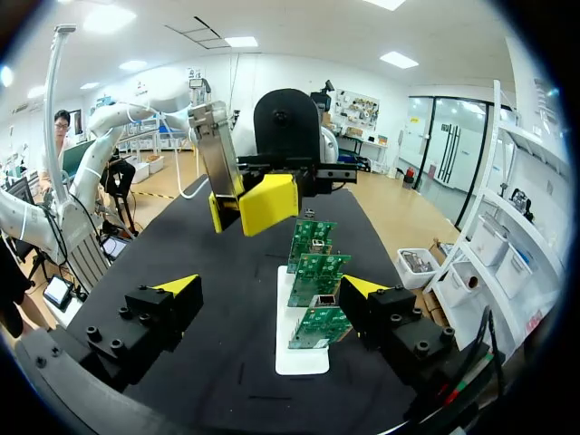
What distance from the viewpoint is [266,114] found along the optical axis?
173mm

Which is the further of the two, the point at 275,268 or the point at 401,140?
the point at 401,140

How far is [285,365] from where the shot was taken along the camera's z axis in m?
0.21

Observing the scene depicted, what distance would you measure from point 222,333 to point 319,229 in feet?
0.75

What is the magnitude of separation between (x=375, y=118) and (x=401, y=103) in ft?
2.83

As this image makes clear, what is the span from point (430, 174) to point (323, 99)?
283.2cm

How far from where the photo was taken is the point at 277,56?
10.449 feet

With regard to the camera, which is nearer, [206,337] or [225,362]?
[225,362]

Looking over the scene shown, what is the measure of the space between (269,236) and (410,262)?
134.9 centimetres

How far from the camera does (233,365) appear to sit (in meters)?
0.20

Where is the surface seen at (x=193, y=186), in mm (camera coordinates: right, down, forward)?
(-329, -98, 696)

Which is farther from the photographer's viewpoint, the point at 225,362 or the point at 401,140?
the point at 401,140

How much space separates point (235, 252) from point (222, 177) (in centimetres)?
35.7

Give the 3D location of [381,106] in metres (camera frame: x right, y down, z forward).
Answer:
(2.422, -2.436, 3.487)

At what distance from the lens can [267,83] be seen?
3.52m

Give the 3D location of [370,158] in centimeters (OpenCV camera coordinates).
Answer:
(222.1, -127.6, 410.7)

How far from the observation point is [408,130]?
3533 millimetres

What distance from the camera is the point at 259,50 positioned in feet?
9.97

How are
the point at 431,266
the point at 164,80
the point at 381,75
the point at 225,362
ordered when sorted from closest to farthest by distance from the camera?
the point at 225,362 → the point at 431,266 → the point at 381,75 → the point at 164,80

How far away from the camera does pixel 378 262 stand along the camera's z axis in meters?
0.43

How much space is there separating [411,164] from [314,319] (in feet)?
15.50

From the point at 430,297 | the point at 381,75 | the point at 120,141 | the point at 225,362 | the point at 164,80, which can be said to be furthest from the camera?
the point at 164,80

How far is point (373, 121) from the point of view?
3.71 m
